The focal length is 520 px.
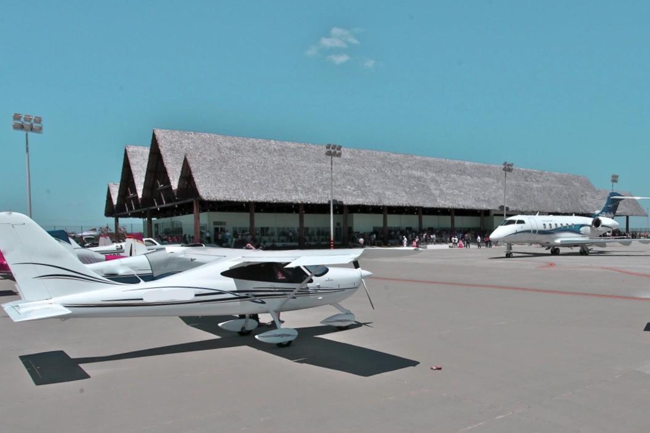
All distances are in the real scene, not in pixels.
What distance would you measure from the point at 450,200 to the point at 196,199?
29553 millimetres

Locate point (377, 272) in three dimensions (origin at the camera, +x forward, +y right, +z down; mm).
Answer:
(27508, 2736, 2909)

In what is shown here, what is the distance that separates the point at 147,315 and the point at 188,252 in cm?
309

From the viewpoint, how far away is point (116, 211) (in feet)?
214

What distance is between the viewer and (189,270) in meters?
10.00

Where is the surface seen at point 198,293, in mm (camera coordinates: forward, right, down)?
(9517, -2276, 1379)

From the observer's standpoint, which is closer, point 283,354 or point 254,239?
point 283,354

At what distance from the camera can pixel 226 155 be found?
160 ft

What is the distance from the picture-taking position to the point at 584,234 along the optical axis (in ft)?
131

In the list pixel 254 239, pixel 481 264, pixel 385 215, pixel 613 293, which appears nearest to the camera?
pixel 613 293

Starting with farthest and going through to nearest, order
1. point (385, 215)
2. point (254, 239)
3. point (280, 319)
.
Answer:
point (385, 215) > point (254, 239) > point (280, 319)

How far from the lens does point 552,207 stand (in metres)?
69.0

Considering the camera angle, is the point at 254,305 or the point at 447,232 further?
the point at 447,232

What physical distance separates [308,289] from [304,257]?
4.75 feet

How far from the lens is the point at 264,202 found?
49.0m

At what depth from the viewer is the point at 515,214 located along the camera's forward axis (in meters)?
66.7

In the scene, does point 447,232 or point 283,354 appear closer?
point 283,354

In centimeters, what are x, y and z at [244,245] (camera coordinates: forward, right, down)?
(4701, -720, 259)

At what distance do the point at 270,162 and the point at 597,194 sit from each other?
5395 centimetres

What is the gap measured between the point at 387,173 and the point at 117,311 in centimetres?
5097

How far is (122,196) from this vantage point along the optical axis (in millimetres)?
60206

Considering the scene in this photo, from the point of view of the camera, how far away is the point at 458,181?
210ft

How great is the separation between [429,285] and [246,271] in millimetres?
11463
